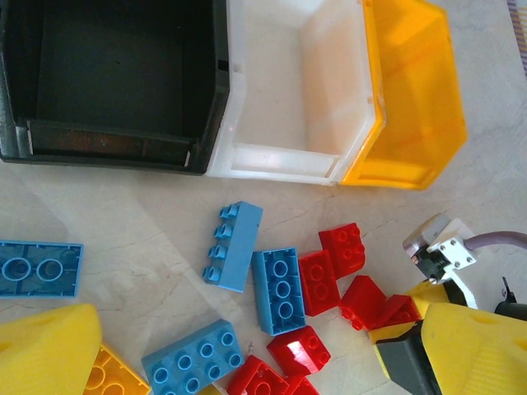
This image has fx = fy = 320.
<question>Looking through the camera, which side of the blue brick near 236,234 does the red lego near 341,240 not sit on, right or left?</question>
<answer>left</answer>
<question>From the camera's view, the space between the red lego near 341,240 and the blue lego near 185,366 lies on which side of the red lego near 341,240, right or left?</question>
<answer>left</answer>
